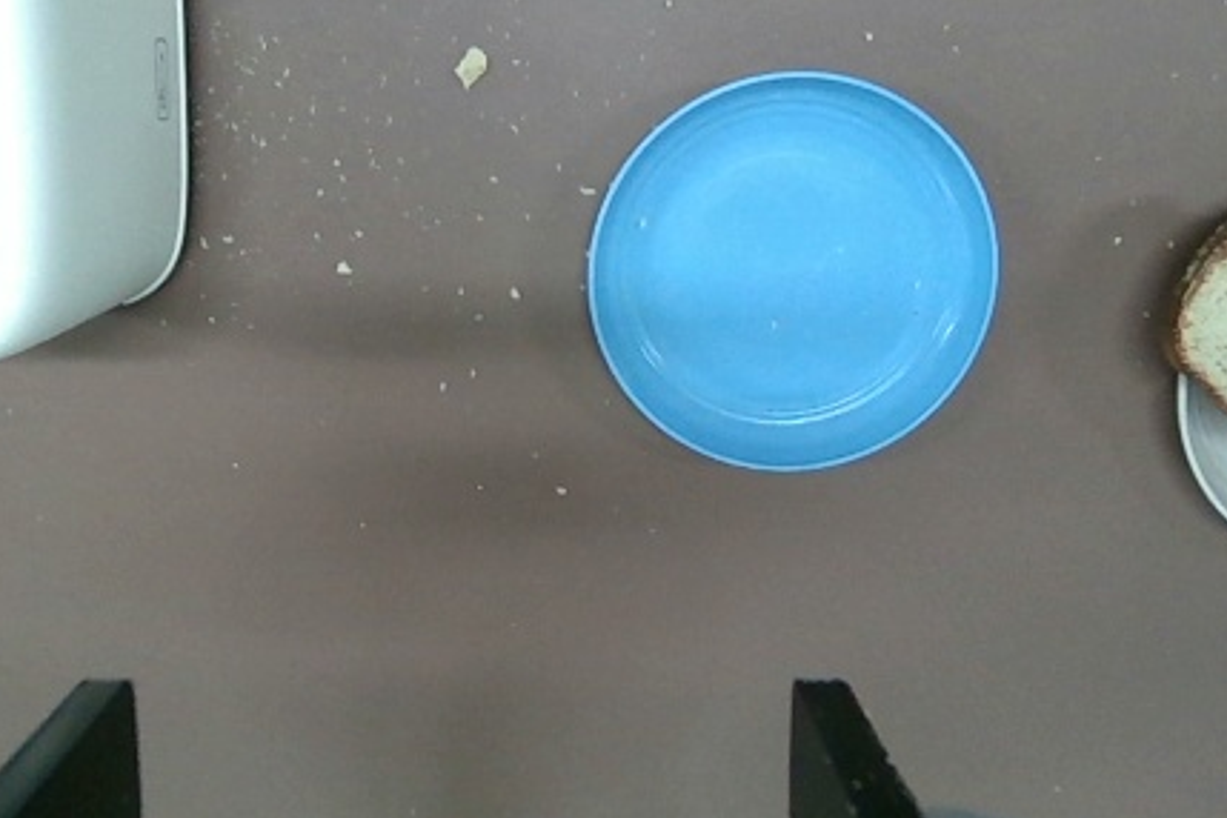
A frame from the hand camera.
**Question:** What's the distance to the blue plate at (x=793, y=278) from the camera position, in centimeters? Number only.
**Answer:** 56.2

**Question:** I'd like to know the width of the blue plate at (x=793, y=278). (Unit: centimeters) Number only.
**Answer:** 20.0

